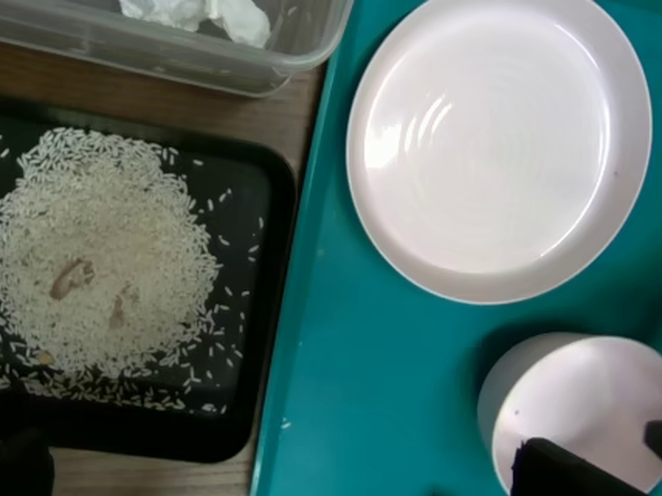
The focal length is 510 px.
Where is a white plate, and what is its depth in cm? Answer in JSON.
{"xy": [498, 141], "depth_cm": 30.8}
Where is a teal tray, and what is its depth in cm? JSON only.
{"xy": [388, 351], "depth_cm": 33.4}
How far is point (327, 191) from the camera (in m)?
0.307
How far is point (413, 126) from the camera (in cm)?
30.0
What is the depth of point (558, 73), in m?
0.303
